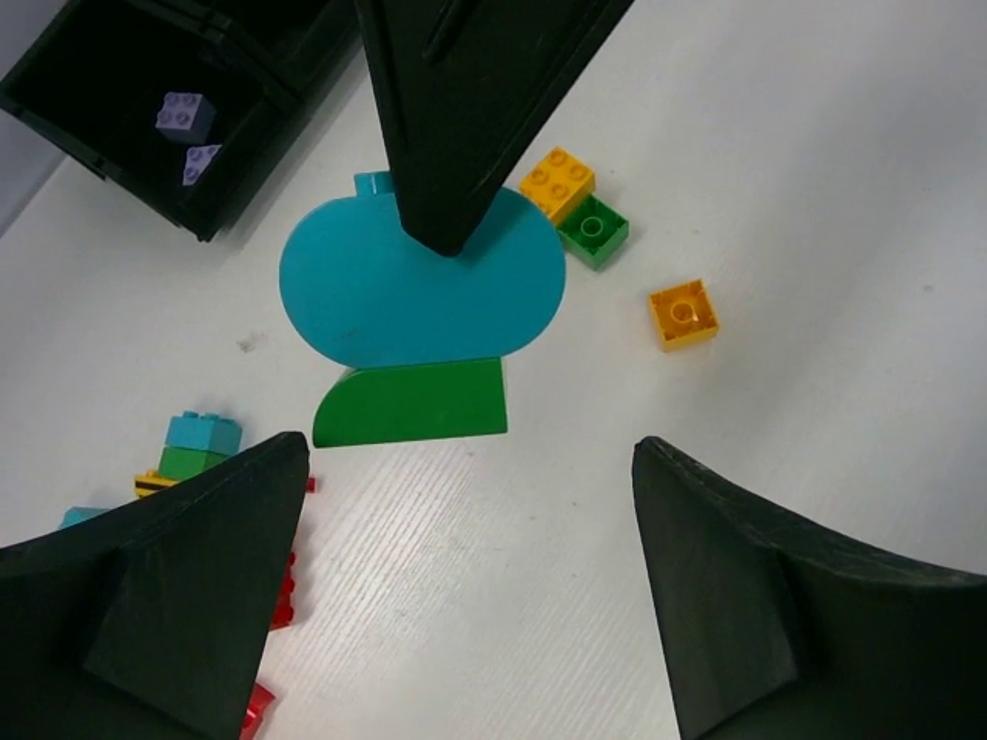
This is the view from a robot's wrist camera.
### What's the minimum gripper opening that fits around the lilac lego at (187, 114)? Measure in centimeters. Format: JSON
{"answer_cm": 3.6}

### 5 cm of clearance, enough for the green lego at (594, 232)? Format: JSON
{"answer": true}

### How far is the green lego at (594, 232) to the green brick at (179, 463)? Measure in centimeters. Format: JSON
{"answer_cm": 29.3}

### which is nearer, the green brick at (179, 463) or the lilac lego at (187, 114)
Format: JSON
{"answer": "green brick"}

### How far is the rounded teal lego at (367, 296) from where the picture was taken? Measure in centimeters. Format: JSON
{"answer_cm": 13.1}

### What's the distance from my viewpoint to the green lego at (594, 232)? Measure in centimeters. Format: JSON
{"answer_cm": 37.5}

